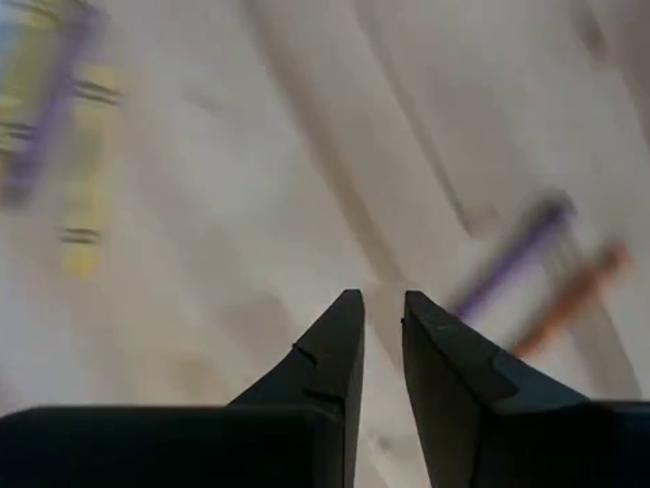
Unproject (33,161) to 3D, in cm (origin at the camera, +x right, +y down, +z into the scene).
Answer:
(-12.5, -3.5, 19.4)

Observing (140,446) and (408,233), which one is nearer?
(140,446)

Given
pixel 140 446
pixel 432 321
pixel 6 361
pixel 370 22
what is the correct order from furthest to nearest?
pixel 6 361 → pixel 370 22 → pixel 432 321 → pixel 140 446

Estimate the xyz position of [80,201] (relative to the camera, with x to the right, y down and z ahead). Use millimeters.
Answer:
(-107, -19, 198)

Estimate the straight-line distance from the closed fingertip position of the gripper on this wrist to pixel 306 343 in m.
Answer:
0.04

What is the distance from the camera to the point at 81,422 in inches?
1.37

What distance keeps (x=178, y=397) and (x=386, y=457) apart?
0.341ft

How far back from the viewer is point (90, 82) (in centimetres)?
18.9

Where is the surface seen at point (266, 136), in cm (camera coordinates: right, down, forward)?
(-2.5, -4.6, 18.9)

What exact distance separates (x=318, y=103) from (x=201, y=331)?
115 mm

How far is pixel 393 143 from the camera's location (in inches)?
7.37

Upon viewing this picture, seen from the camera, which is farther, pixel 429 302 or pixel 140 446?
pixel 429 302

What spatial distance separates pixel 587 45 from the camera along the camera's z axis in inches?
6.95

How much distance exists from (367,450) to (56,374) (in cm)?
15.2

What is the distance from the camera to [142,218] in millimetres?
198

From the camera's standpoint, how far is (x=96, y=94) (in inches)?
7.46

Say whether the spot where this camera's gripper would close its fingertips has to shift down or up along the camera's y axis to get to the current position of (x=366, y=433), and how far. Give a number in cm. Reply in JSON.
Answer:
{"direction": "down", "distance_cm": 7.3}

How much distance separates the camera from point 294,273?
0.652ft

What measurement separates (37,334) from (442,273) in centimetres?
18.8

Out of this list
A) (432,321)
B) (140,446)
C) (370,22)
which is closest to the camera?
(140,446)

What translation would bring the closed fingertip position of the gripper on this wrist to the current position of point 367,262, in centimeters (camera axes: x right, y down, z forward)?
(0.3, -1.0, 8.8)

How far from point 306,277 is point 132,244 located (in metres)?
0.08

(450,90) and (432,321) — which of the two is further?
(450,90)

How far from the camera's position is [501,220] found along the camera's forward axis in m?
0.19

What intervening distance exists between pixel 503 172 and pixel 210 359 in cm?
15.7

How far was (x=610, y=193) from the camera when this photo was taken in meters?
0.19

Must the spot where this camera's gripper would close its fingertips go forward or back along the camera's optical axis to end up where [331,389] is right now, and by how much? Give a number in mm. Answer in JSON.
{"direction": "back", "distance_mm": 47}
